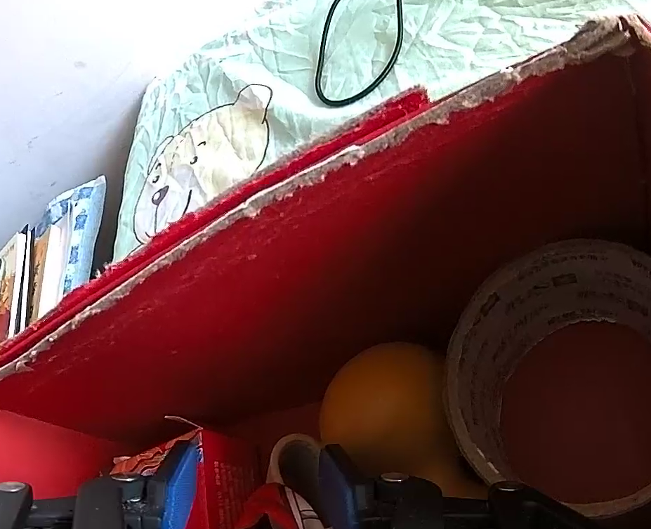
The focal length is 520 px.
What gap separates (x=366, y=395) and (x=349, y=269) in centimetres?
4.1

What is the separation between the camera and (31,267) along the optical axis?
471mm

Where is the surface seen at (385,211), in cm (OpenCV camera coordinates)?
(1.4, -1.2, 11.9)

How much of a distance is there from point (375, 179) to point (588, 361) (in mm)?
104

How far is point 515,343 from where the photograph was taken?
0.526ft

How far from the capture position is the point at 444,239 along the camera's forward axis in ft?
0.432

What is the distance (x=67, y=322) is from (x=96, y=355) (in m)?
0.022

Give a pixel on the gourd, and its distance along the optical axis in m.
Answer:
[381, 404], 0.149 m

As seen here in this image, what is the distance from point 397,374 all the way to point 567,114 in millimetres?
90

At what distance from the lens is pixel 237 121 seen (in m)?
0.369

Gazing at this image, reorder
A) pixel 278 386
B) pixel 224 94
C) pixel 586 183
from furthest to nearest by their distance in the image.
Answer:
1. pixel 224 94
2. pixel 278 386
3. pixel 586 183

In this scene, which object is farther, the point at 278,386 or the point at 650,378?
the point at 278,386

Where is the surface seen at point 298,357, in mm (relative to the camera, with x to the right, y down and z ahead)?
(-9, 33, 182)

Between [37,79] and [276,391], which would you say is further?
[37,79]

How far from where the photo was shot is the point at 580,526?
0.069m

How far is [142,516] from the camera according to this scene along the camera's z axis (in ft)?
0.265

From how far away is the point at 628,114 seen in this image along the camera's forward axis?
0.309ft

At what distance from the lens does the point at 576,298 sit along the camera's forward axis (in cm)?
15.1
